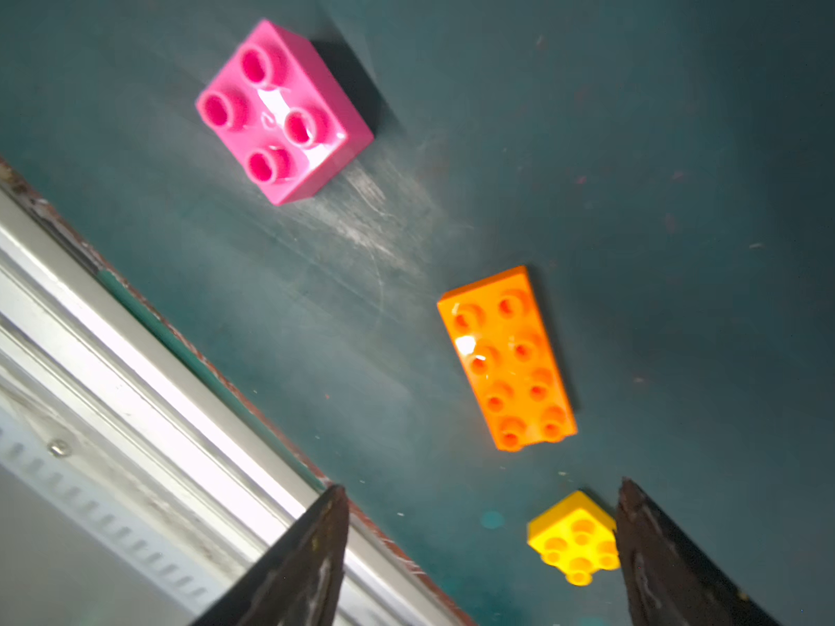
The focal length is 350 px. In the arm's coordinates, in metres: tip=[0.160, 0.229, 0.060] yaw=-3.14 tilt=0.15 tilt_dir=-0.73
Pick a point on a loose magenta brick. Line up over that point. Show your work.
Loose magenta brick: at (285, 110)
Going straight down, the gripper lands at: (492, 418)
Gap right in the image: about -0.058 m
Gap up in the image: about 0.094 m
Image right, in the arm's axes = (cos(yaw), sin(yaw)) = (cos(-3.14), sin(-3.14)) = (-1.000, -0.002)
Image up, in the arm's axes = (-sin(yaw), cos(yaw)) = (0.002, -1.000)
Move = gap right * image right + gap up * image up = -0.058 * (-1.000, -0.002) + 0.094 * (0.002, -1.000) = (0.058, -0.094) m
Target = tip + move = (0.160, 0.229) + (0.058, -0.094) = (0.218, 0.135) m
Distance to move = sqrt(0.058^2 + (-0.094)^2) = 0.110 m
Lined up already (within 0.02 m)? 0.110 >= 0.02, so no
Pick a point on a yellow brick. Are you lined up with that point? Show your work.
Yellow brick: at (575, 536)
Going straight down, the gripper lands at: (492, 418)
Gap right in the image: about 0.038 m
Gap up in the image: about -0.058 m
Image right, in the arm's axes = (cos(yaw), sin(yaw)) = (cos(-3.14), sin(-3.14)) = (-1.000, -0.002)
Image up, in the arm's axes = (-sin(yaw), cos(yaw)) = (0.002, -1.000)
Move = gap right * image right + gap up * image up = 0.038 * (-1.000, -0.002) + (-0.058) * (0.002, -1.000) = (-0.038, 0.058) m
Target = tip + move = (0.160, 0.229) + (-0.038, 0.058) = (0.122, 0.287) m
Distance to move = sqrt((-0.038)^2 + 0.058^2) = 0.069 m
Lined up (within 0.02 m)? 0.069 >= 0.02, so no
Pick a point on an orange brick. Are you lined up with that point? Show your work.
Orange brick: at (507, 358)
Going straight down, the gripper lands at: (492, 418)
Gap right in the image: about 0.004 m
Gap up in the image: about 0.024 m
Image right, in the arm's axes = (cos(yaw), sin(yaw)) = (cos(-3.14), sin(-3.14)) = (-1.000, -0.002)
Image up, in the arm's axes = (-sin(yaw), cos(yaw)) = (0.002, -1.000)
Move = gap right * image right + gap up * image up = 0.004 * (-1.000, -0.002) + 0.024 * (0.002, -1.000) = (-0.004, -0.024) m
Target = tip + move = (0.160, 0.229) + (-0.004, -0.024) = (0.156, 0.205) m
Distance to move = sqrt((-0.004)^2 + (-0.024)^2) = 0.024 m
Lined up (within 0.02 m)? 0.024 >= 0.02, so no
